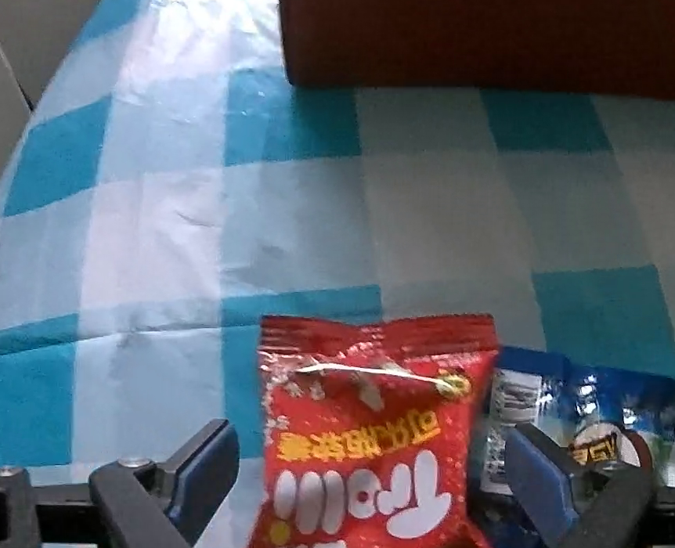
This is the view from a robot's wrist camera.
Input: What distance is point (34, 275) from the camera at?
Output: From the lens, point (34, 275) is about 21.2 centimetres away.
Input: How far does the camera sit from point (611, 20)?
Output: Looking through the camera, point (611, 20) is about 20.5 centimetres away.
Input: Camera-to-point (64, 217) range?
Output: The depth of point (64, 217) is 22.1 centimetres.
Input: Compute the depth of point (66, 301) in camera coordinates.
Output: The depth of point (66, 301) is 20.3 centimetres.
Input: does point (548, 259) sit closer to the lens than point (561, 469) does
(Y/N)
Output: N
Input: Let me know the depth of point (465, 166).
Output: The range from the camera to point (465, 166) is 22.4 centimetres.
